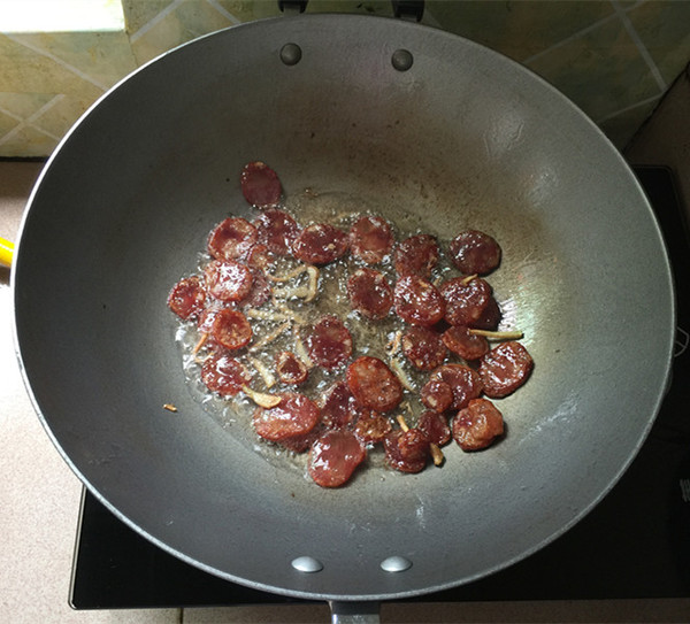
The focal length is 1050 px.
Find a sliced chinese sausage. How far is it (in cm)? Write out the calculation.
Position in the image: (286, 417)
Opposite edges: (254, 429), (317, 407)
Size in pixels = √((317 - 254)² + (429 - 407)²) = 67 px
Actual size ≈ 3.5 cm
Depth = focal length × actual size / size in pixels = 1050 × 3.5 / 67 = 54.9 cm
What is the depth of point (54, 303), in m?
0.511
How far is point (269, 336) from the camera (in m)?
0.571
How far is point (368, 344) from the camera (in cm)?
57.6
